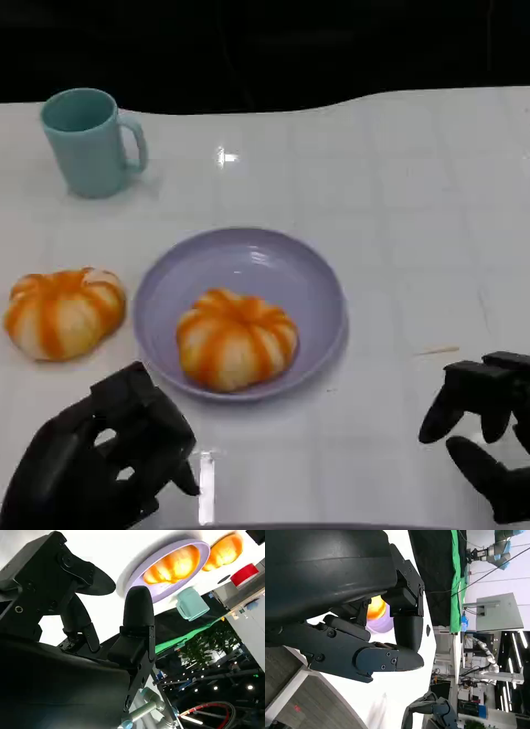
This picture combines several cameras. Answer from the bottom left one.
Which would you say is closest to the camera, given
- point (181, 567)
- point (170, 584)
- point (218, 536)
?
point (181, 567)

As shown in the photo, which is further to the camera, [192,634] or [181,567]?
[192,634]

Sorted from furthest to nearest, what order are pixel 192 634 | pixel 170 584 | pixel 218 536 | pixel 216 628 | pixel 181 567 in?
pixel 216 628
pixel 192 634
pixel 170 584
pixel 218 536
pixel 181 567

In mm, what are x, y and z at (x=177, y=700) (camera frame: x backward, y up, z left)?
(-5115, -2187, -1398)

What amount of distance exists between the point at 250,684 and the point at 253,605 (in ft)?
9.652

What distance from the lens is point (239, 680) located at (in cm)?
421.1

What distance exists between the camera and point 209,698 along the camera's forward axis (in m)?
4.666

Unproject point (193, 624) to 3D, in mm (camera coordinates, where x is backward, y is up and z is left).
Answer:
(-1075, 40, -403)

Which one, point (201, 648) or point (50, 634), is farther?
point (201, 648)

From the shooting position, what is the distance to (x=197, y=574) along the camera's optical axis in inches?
18.58

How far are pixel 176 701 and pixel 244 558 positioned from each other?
208.10 inches

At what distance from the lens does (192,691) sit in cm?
499.1

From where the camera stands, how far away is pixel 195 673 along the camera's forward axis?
481.3cm

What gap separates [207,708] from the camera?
4.514 meters

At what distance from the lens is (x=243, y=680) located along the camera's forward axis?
4.144 m

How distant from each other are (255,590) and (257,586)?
0.175 feet

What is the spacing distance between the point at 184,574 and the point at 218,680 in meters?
5.083

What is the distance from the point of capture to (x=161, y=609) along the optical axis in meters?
0.610

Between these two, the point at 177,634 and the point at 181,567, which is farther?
the point at 177,634

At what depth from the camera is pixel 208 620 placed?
111.1 centimetres

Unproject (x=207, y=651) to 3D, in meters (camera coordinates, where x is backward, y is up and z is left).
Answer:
(-4.136, -0.514, -1.903)

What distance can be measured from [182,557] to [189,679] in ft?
17.287

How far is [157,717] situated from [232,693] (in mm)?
3537
